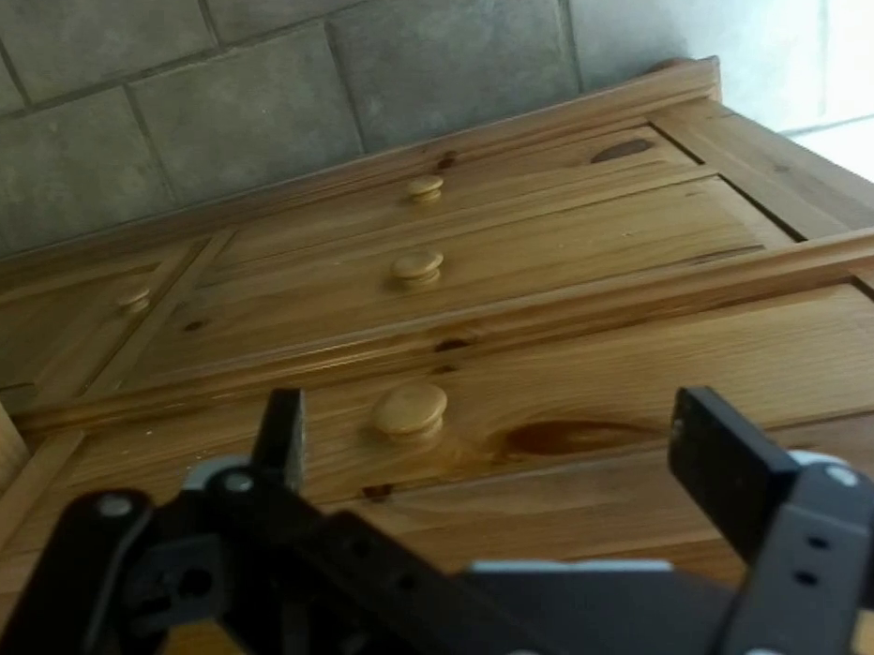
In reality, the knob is 4.4 centimetres wide.
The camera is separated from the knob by 38.9 centimetres.
